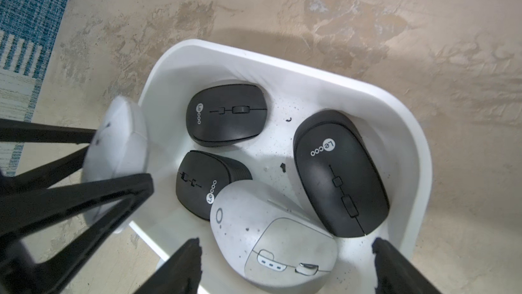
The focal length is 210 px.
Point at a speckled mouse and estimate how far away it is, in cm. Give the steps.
Location: (243, 217)
Edges: (214, 200), (323, 281)
Size in the image = √((323 - 214)² + (281 - 200)²) = 136 px
Actual size ≈ 10.7 cm
Depth = focal length × actual size / size in the image = 210 × 10.7 / 136 = 16.5 cm
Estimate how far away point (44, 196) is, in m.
0.097
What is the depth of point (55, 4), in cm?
48.8
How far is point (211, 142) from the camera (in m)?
0.225
